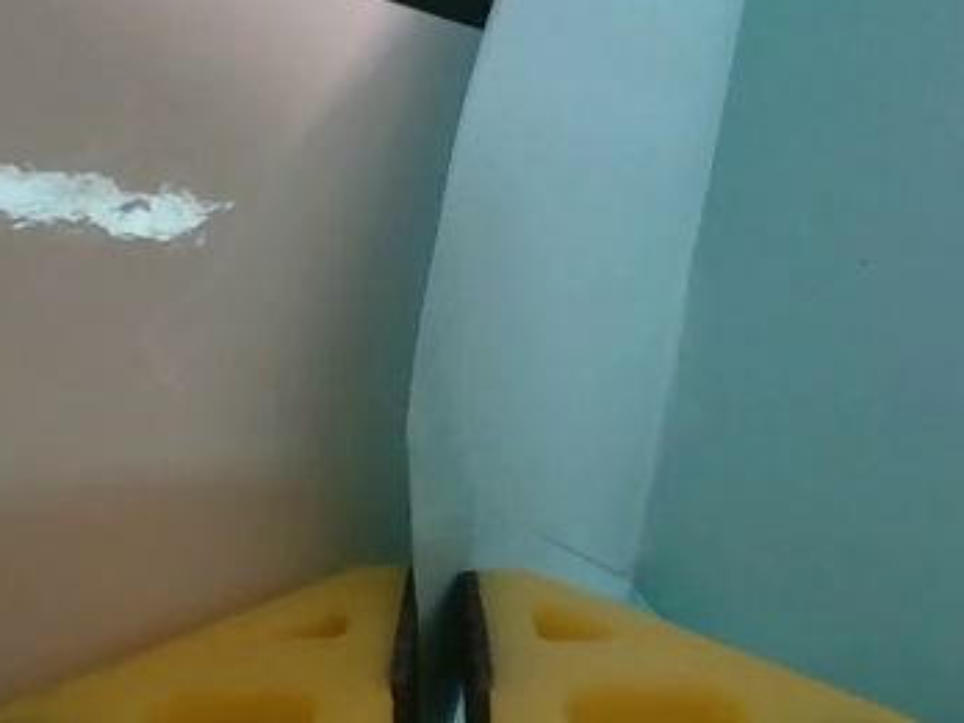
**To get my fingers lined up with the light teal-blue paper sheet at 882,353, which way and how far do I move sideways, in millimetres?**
right: 44 mm

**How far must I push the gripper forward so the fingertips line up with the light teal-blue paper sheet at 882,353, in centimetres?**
2.5 cm

